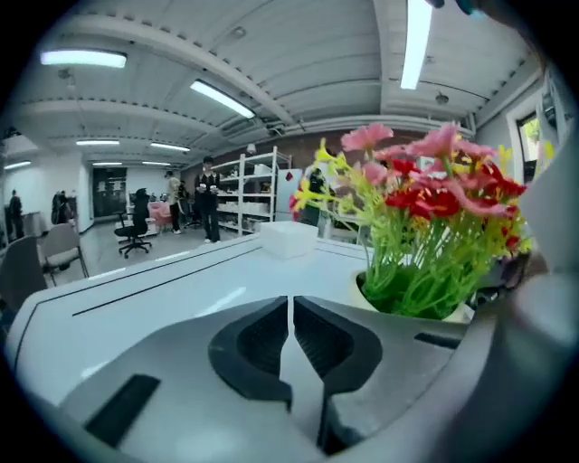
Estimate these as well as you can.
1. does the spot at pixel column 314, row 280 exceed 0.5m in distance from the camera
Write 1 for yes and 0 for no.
0
